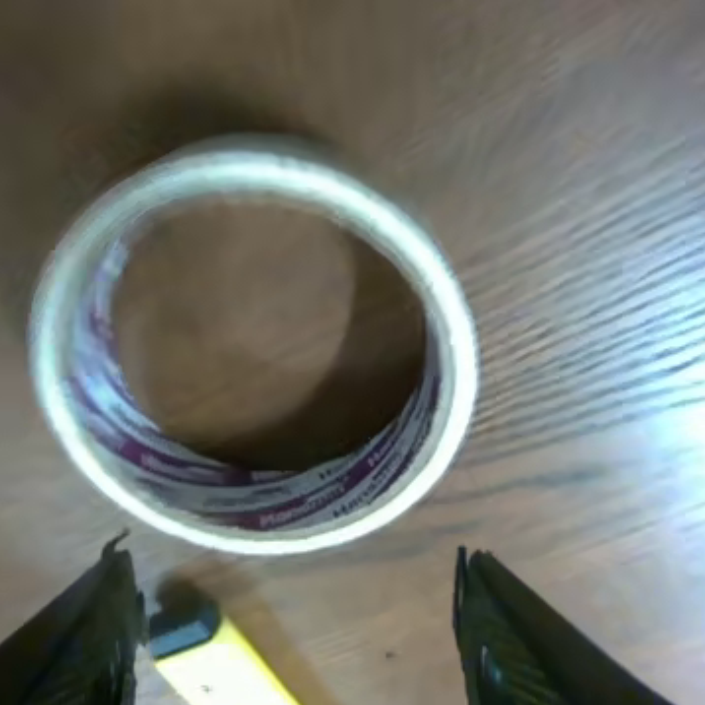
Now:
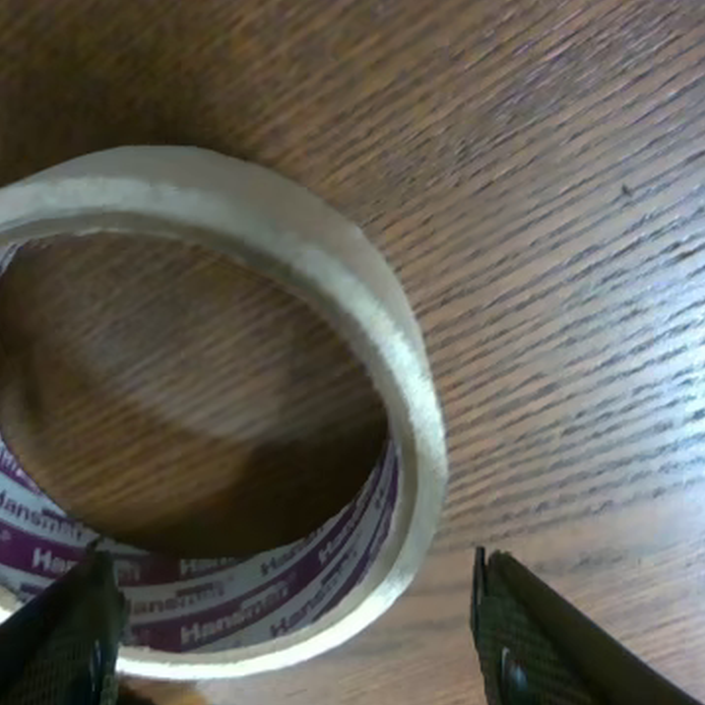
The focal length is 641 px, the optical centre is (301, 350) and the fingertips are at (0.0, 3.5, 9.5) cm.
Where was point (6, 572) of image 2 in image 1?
[129, 466]
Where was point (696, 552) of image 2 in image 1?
[659, 467]
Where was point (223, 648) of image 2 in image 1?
[296, 528]
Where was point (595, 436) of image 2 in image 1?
[584, 370]
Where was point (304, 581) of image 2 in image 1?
[357, 480]
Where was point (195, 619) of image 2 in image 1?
[271, 509]
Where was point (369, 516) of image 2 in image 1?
[409, 428]
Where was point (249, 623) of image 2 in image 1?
[314, 511]
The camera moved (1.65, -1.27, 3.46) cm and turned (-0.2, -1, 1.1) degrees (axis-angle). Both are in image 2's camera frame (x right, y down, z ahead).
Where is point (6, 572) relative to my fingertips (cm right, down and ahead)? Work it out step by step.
In image 1: (129, 466)
Lens distortion: small
Without the rotation = (129, 466) rotated by (0.2, 1, -1.1) degrees = (143, 466)
Shift in x = 143 - 6 = 137 px
Pixels from centre = 143 - 301 = -158 px
Depth = (focal length * move right - pixels from centre * move ahead) / shift = (641 * 1.65 - (-158) * 3.46) / 137 = (1057.65 - (-546.68)) / 137 = 1604.33 / 137 = 11.7 cm
Right of the camera = (x - centre x) * depth / focal length = (6 - 301) * 11.7 / 641 = -5.4 cm
Down from the camera = (y - centre y) * depth / focal length = (572 - 350) * 11.7 / 641 = 4.1 cm
From the fingertips = (right, down, depth) - fingertips = (-5.4, 4.1, 11.7) - (0.0, 3.5, 9.5) = (-5.4, 0.6, 2.2) cm
Would closing now pinch that exact spot? no
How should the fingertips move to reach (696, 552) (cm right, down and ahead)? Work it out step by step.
In image 1: (659, 467)
Lens distortion: small
Without the rotation = (659, 467) rotated by (0.2, 1, -1.1) degrees = (676, 459)
Shift in y = 459 - 552 = -93 px
Pixels from centre = 459 - 350 = 109 px
Depth = (focal length * move down - pixels from centre * move ahead) / shift = (641 * (-1.27) - 109 * 3.46) / (-93) = (-814.07 - 377.14) / (-93) = -1191.21 / (-93) = 12.8 cm
Right of the camera = (x - centre x) * depth / focal length = (696 - 301) * 12.8 / 641 = 7.9 cm
Down from the camera = (y - centre y) * depth / focal length = (552 - 350) * 12.8 / 641 = 4.0 cm
From the fingertips = (right, down, depth) - fingertips = (7.9, 4.0, 12.8) - (0.0, 3.5, 9.5) = (7.9, 0.5, 3.3) cm
Would closing now pinch that exact spot? no
